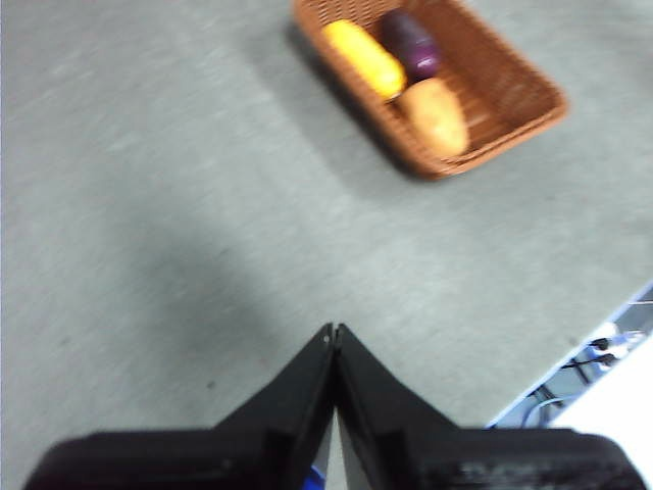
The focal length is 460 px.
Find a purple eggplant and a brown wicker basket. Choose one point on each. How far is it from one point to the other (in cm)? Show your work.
Purple eggplant: pixel (406, 40), depth ≈ 53.9 cm
Brown wicker basket: pixel (511, 102), depth ≈ 52.4 cm
Gap in the image plane ≈ 13.9 cm
Depth gap = 53.9 - 52.4 = 1.5 cm
Distance = sqrt(gap in the image plane^2 + depth gap^2) = sqrt(13.9^2 + 1.5^2) = 14.0 cm
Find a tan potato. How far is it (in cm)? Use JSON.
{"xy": [432, 107], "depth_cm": 50.1}
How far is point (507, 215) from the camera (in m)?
0.478
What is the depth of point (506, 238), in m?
0.465
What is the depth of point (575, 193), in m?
0.501
